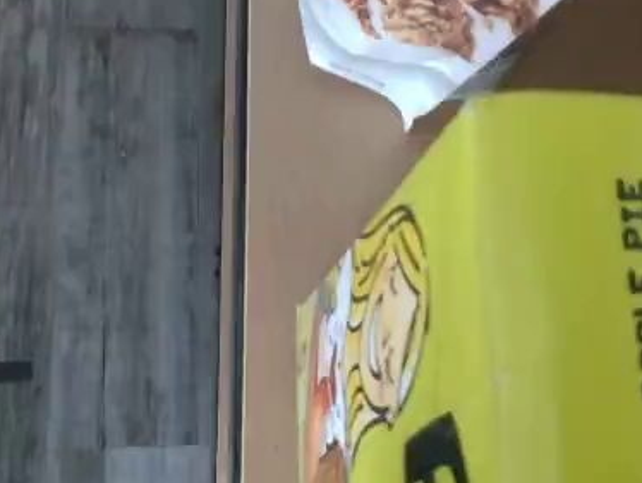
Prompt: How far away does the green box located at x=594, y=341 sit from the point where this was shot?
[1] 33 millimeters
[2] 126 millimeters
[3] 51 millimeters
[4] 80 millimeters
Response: 2

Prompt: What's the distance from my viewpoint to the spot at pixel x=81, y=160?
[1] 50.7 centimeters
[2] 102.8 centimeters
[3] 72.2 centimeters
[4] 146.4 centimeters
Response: 2

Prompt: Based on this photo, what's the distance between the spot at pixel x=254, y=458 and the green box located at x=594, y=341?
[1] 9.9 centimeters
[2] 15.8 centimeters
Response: 2

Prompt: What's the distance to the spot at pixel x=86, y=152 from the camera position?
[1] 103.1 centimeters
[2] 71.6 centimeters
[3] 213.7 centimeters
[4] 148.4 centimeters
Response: 1

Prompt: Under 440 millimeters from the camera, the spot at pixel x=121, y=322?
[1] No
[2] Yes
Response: 1

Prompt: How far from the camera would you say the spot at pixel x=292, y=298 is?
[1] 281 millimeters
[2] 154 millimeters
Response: 1

